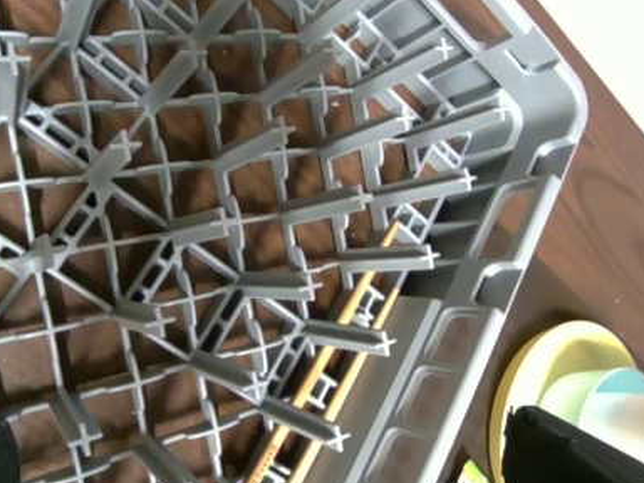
Give the along-axis distance from the fingertip plane to the yellow plate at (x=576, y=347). (Unit: cm) Digits only.

29

Am I to the right of the yellow plate, meaning I should slide left?

no

